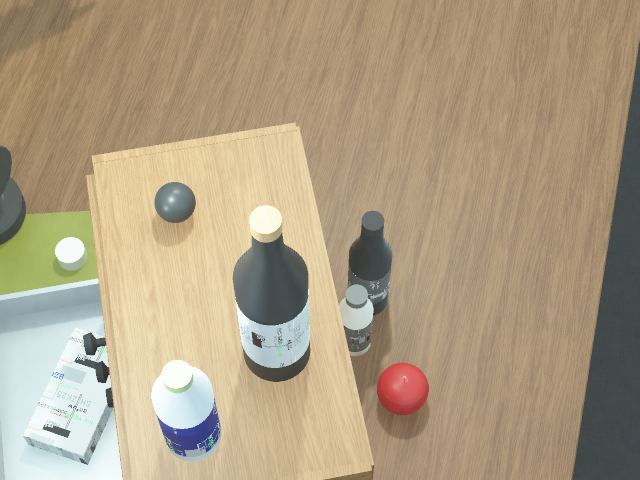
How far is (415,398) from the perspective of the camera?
1.702m

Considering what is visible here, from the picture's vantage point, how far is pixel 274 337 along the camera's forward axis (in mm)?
1289

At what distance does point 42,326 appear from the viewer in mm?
1801

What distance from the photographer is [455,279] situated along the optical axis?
185.1cm

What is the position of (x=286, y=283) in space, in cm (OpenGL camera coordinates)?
(-3.3, -4.3, -121.8)

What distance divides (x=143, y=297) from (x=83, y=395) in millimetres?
325

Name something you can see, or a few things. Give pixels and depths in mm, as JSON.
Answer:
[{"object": "ball", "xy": [175, 202], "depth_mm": 1454}]

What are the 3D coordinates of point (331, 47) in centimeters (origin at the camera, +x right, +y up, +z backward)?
(1.9, 31.8, -205.8)

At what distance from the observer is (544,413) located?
1.750 meters

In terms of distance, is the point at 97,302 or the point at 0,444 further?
the point at 97,302

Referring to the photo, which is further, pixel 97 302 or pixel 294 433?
pixel 97 302

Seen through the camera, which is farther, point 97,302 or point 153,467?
point 97,302

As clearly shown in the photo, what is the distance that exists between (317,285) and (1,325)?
58.0 cm

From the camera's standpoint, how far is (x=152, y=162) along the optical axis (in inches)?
60.42

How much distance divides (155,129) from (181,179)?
479mm

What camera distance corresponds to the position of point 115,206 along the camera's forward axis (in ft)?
4.937

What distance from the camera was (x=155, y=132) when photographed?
1.979m

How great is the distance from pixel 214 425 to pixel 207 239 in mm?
264
